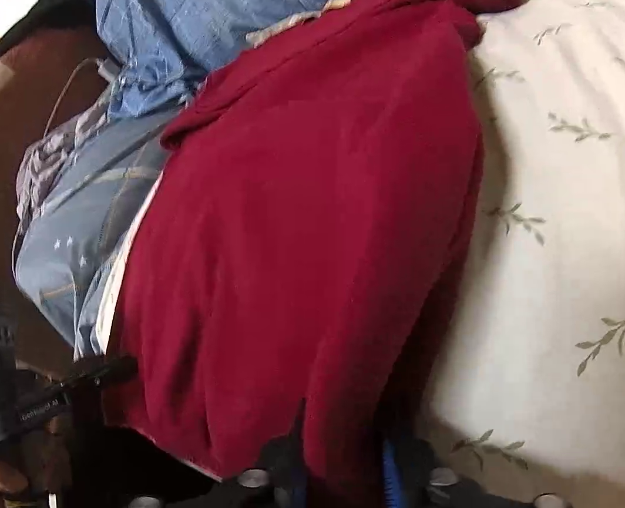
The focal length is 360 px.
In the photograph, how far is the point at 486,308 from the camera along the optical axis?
4.09 inches

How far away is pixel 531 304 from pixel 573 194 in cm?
4.1

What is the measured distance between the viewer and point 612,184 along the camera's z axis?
0.086 meters

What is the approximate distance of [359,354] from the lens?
9.5 centimetres

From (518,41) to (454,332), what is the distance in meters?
0.161

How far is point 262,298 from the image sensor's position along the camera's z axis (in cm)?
16.5

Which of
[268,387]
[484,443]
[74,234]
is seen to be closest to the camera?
[484,443]

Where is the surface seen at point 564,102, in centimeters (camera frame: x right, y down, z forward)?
(10.0, -6.8, 11.3)

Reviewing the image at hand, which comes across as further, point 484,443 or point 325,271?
point 325,271

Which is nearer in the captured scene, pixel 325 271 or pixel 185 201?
pixel 325 271

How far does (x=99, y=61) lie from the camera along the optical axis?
25.40 inches

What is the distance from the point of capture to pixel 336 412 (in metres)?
0.091

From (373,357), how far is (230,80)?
380mm

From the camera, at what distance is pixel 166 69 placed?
57.9 cm

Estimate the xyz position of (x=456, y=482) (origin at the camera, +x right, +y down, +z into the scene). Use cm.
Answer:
(3.3, 5.1, 6.5)

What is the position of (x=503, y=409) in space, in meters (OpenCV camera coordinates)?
(0.056, 0.044, 0.088)

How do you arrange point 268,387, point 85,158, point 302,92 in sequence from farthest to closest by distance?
1. point 85,158
2. point 302,92
3. point 268,387

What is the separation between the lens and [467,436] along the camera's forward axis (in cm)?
9.2

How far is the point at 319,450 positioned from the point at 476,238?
8.6 cm

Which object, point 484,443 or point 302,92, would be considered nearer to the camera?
point 484,443

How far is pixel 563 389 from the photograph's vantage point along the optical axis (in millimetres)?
78

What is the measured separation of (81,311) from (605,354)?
544mm

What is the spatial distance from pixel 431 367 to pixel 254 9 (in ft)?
1.788
